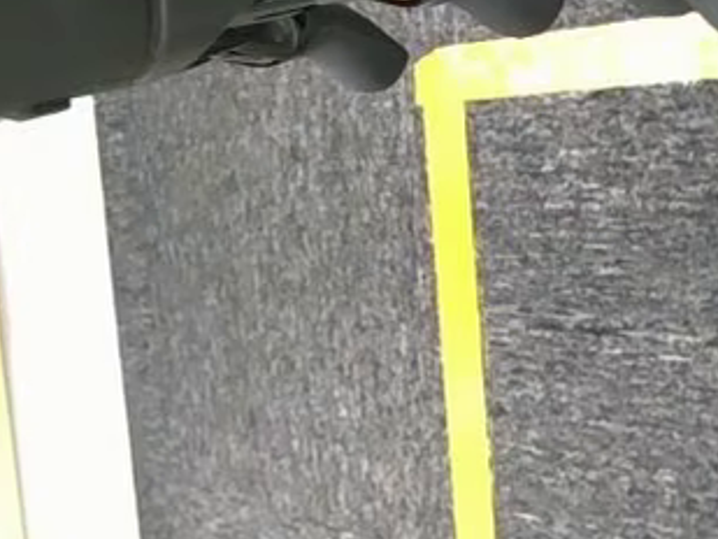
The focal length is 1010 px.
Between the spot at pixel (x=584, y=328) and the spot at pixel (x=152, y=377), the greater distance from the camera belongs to the spot at pixel (x=152, y=377).
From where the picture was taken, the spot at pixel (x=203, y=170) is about 930 mm away.
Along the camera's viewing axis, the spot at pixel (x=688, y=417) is 630 mm out.
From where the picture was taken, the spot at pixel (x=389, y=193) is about 786 mm away.
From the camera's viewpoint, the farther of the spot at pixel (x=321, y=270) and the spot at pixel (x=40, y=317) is the spot at pixel (x=40, y=317).
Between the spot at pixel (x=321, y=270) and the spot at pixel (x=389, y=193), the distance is 101 mm.
